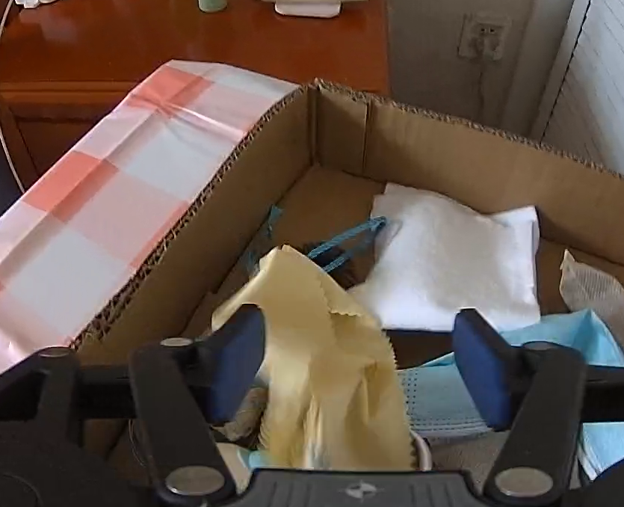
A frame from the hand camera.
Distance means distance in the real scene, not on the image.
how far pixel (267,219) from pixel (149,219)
7.8cm
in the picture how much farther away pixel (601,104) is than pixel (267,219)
40.3cm
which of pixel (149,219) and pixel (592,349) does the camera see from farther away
pixel (149,219)
